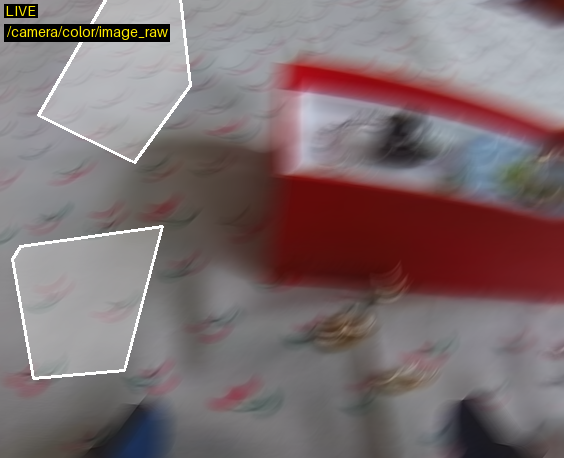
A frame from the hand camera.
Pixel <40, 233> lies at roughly 16.3 centimeters from the camera.
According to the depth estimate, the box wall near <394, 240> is 14.6 centimeters from the camera.
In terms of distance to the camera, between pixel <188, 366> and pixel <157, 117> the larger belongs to pixel <157, 117>.
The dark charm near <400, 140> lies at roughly 16.6 centimeters from the camera.
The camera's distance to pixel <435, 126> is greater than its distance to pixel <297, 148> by 3.6 centimeters.
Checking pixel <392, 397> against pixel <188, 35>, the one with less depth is pixel <392, 397>.
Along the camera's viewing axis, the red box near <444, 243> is 14.6 centimeters out.
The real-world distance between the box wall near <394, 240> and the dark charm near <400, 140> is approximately 4.9 centimeters.
